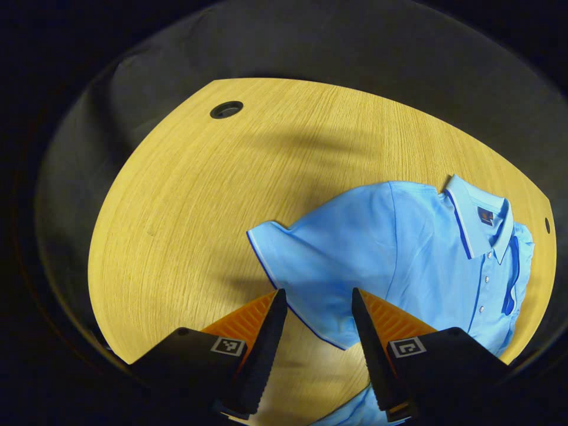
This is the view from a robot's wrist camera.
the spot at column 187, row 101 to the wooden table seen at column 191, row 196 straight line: 27.8 cm
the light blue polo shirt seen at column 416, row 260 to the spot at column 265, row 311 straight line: 14.7 cm
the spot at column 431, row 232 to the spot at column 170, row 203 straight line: 29.8 cm
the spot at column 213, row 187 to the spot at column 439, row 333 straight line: 23.8 cm
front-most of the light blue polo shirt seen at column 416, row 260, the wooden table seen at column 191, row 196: the light blue polo shirt
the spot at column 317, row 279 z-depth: 15.6 cm
